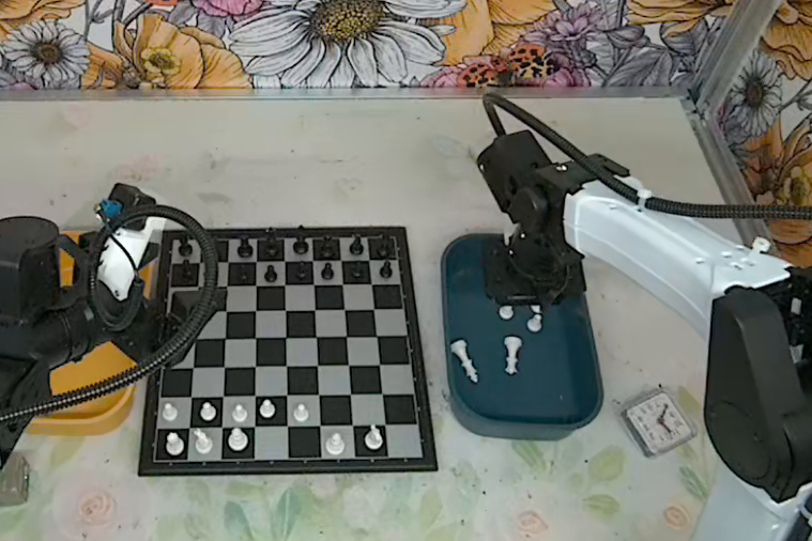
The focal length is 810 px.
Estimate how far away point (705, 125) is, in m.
1.266
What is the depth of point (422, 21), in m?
1.180
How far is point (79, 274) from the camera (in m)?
0.734
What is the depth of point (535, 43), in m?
1.214
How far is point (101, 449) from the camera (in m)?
0.894
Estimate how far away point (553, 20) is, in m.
1.182
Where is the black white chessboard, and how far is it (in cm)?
(309, 362), 93.6 cm
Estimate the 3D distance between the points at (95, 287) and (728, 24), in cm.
99.0
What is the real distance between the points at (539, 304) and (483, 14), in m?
0.483
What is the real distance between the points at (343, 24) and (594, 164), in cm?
54.5
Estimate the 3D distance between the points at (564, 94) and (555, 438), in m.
0.587
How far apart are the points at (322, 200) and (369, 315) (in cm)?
20.6
